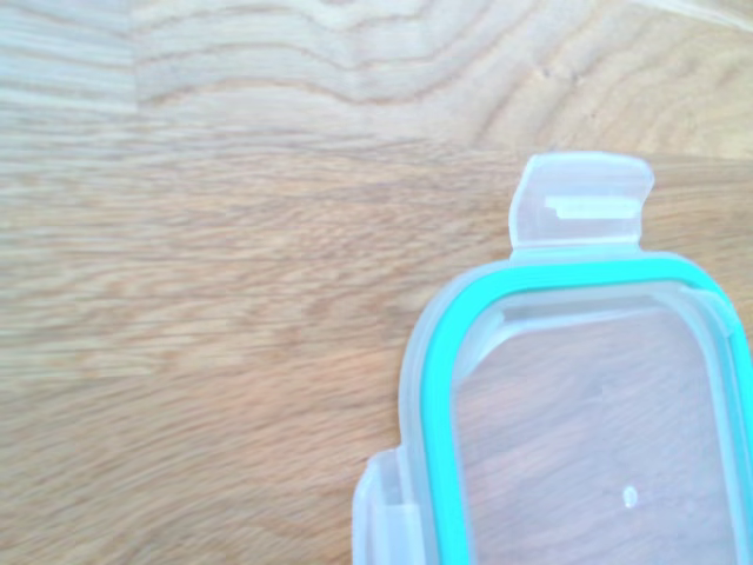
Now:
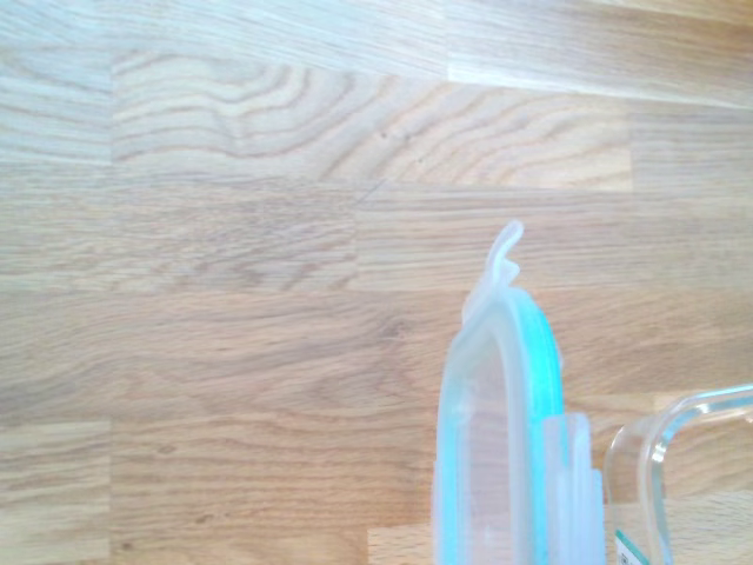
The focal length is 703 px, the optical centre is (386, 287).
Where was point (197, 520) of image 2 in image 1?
out of view
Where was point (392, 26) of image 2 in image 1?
out of view
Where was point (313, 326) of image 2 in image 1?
[493, 395]
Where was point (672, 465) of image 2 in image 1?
out of view
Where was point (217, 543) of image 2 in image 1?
out of view
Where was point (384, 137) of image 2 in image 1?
[546, 76]
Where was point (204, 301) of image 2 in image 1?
[329, 373]
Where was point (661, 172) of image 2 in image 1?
out of view
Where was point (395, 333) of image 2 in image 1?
[599, 391]
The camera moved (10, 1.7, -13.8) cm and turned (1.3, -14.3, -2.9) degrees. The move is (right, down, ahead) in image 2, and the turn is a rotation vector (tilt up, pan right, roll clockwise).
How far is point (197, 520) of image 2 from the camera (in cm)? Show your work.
Match in image 1: out of view, so can't triangulate
Depth by eye ~ 27.7 cm
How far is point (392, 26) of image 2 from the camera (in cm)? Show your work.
Match in image 1: out of view, so can't triangulate
Depth by eye ~ 33.5 cm
